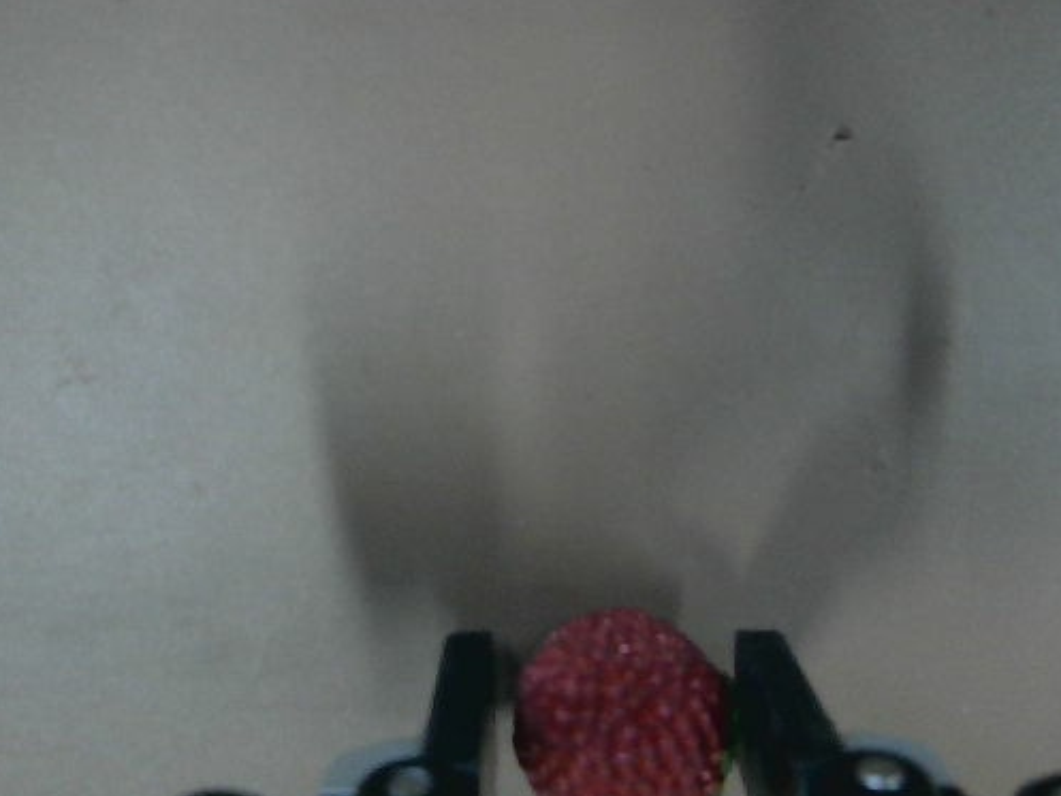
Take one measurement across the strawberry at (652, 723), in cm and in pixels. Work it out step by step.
Real span ≈ 3.1 cm
Edges: (515, 723), (729, 723)
Span in pixels = 729 − 515 = 214 px
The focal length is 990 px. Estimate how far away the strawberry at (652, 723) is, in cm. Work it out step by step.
Depth = focal length × real span ÷ span in pixels = 990 × 3.1 ÷ 214 = 14.3 cm
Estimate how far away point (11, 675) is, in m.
0.144
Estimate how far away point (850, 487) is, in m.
0.159
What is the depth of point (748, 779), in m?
0.149
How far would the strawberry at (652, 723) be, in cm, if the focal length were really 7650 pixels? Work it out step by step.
Depth = focal length × real span ÷ span in pixels = 7650 × 3.1 ÷ 214 = 110.8 cm
